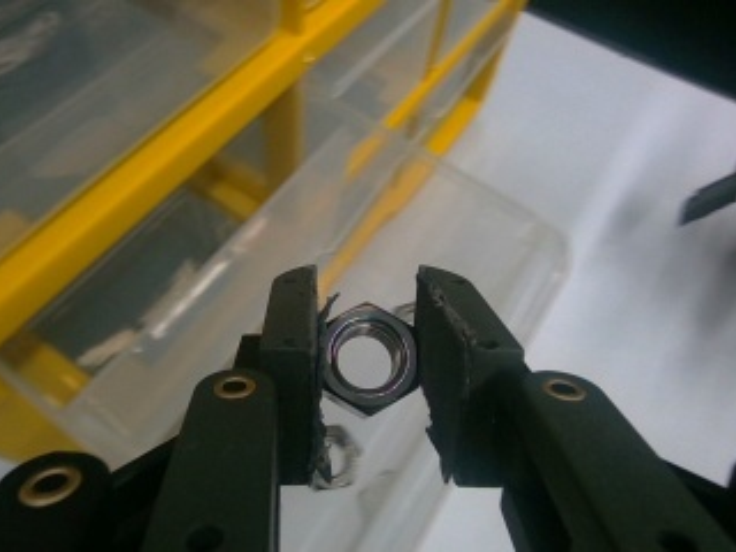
Need to know if pixel (141, 189) is further from the camera than pixel (378, 132). Return a boolean.
=> false
I'd like to know the distance between pixel (40, 244) and pixel (378, 132). Measure in centimetres. No need to be exact.
=> about 10 centimetres
Depth reading at pixel (247, 56)? Measure in centimetres. No need to be exact.
=> about 14 centimetres
Camera-to-pixel (40, 244) range? Measure in centimetres. No need to be exact.
=> about 10 centimetres
In terms of distance to the camera, which is greater: pixel (730, 104) or pixel (5, 123)?
=> pixel (730, 104)
